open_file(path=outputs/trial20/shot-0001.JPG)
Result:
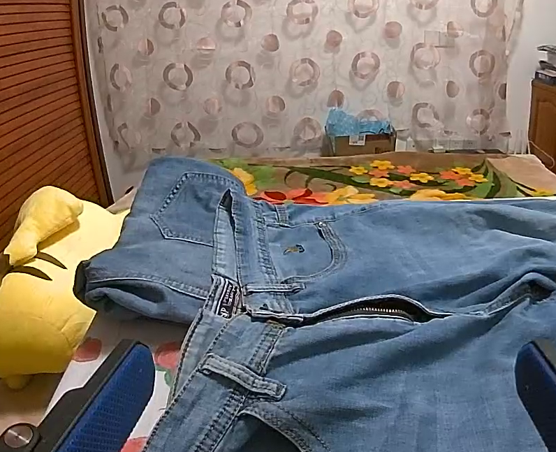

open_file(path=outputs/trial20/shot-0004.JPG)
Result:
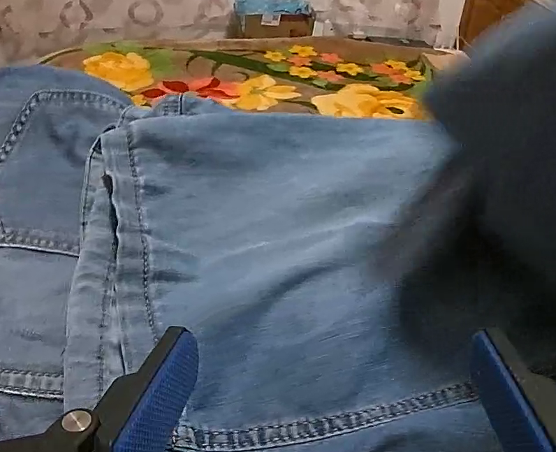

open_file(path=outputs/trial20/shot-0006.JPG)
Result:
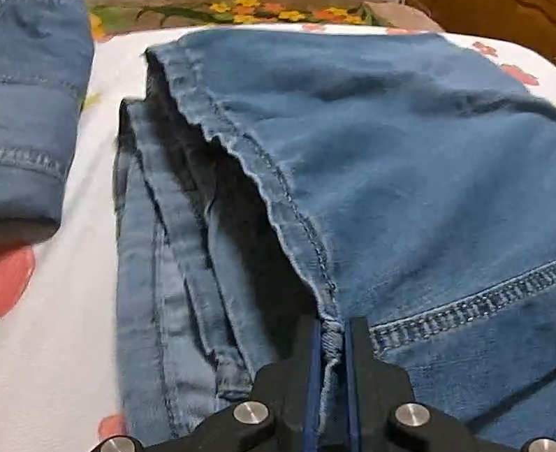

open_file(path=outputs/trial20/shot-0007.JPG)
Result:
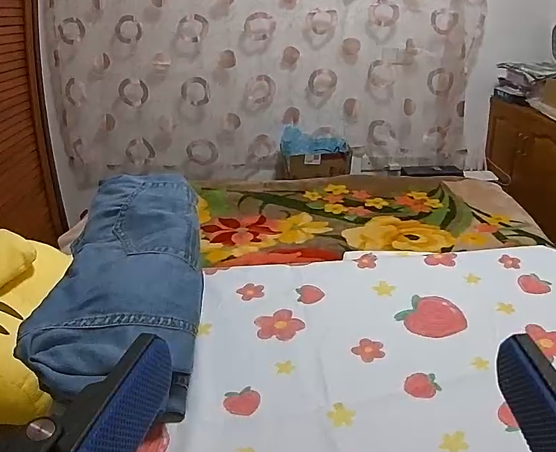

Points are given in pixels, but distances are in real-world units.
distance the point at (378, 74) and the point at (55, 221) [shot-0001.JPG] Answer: Somewhere around 170.2 cm.
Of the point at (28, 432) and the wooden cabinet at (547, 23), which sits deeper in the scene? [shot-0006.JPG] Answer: The wooden cabinet at (547, 23) is further.
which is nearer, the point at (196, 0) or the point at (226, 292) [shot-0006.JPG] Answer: The point at (226, 292) is closer.
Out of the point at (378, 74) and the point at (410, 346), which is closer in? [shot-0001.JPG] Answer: The point at (410, 346) is closer.
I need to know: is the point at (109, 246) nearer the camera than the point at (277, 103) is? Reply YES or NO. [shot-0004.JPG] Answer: YES
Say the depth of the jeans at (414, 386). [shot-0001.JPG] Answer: It's roughly 26.0 cm from the lens.
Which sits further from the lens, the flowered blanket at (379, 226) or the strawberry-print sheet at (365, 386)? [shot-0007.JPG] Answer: The flowered blanket is more distant.
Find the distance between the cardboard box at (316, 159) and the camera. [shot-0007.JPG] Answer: Roughly 191.2 cm from the viewpoint.
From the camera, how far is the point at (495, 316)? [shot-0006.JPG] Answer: Depth: 13.4 cm.
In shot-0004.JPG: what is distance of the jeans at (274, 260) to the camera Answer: It's roughly 20.7 cm from the lens.
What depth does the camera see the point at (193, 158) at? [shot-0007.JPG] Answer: Somewhere near 207.5 cm.
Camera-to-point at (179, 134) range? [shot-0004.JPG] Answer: Approximately 21.8 cm.
